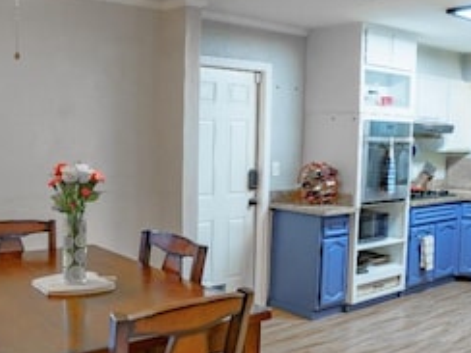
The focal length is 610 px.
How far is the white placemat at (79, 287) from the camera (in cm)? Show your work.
Edges: (31, 285), (116, 281)
Real size ≈ 32.2 cm
Size in the image = √((116 - 31)² + (285 - 281)²) = 85 px
Distance = focal length × real size / size in the image = 610 × 32.2 / 85 = 231.1 cm
